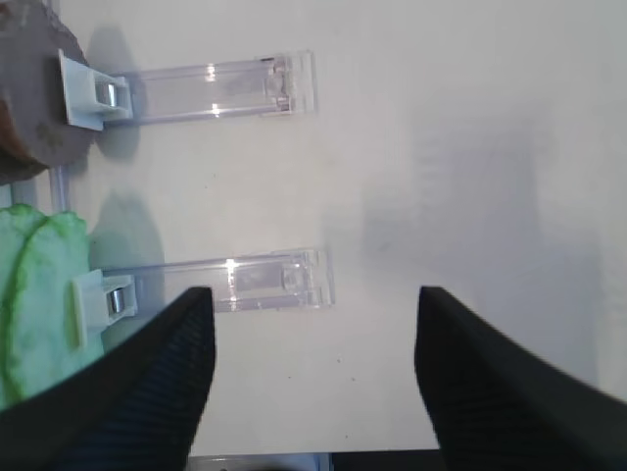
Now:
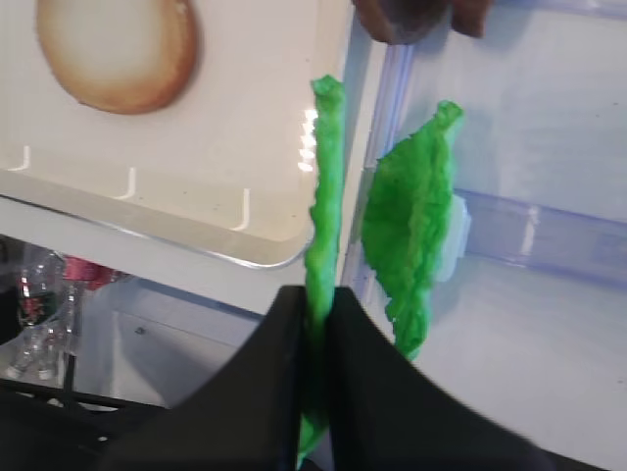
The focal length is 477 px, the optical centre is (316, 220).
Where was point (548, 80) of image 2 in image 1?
[165, 172]
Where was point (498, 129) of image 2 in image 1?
[144, 215]
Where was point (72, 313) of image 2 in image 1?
out of view
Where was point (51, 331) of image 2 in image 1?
out of view
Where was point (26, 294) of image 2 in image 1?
out of view
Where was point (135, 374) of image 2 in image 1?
out of view
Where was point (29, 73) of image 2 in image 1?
out of view
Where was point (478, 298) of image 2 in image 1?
hidden
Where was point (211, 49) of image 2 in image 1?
out of view
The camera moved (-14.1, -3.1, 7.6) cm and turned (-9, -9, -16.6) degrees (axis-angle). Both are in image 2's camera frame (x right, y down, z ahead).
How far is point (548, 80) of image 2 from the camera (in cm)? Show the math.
Same point in image 1: (165, 172)
Lens distortion: small
With the camera's turn undone = (165, 172) rotated by (9, 9, 16.6) degrees = (270, 67)
Disparity in x = 270 − 548 = -278 px
Pixels from centre = 270 − 316 = -46 px
Depth = (focal length × move right − pixels from centre × move ahead) ÷ disparity = (477 × (-14.1) − (-46) × 7.6) ÷ (-278) = (-6725.7 − (-349.6)) ÷ (-278) = -6376.1 ÷ (-278) = 22.9 cm
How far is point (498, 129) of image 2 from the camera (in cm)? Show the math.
Same point in image 1: (144, 215)
Lens distortion: small
With the camera's turn undone = (144, 215) rotated by (9, 9, 16.6) degrees = (240, 104)
Disparity in x = 240 − 498 = -258 px
Pixels from centre = 240 − 316 = -76 px
Depth = (focal length × move right − pixels from centre × move ahead) ÷ disparity = (477 × (-14.1) − (-76) × 7.6) ÷ (-258) = (-6725.7 − (-577.6)) ÷ (-258) = -6148.1 ÷ (-258) = 23.8 cm
